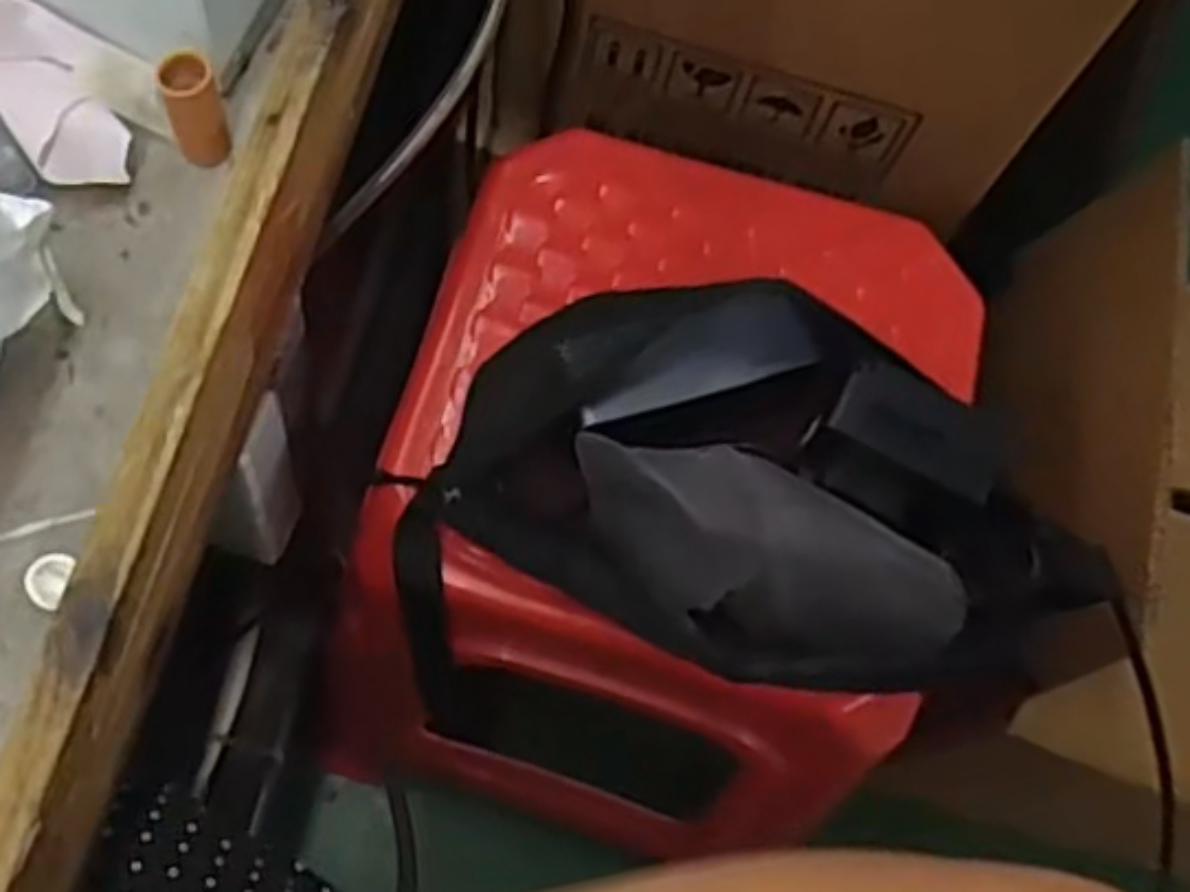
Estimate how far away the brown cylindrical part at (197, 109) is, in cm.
48.5
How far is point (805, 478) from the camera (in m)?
0.541
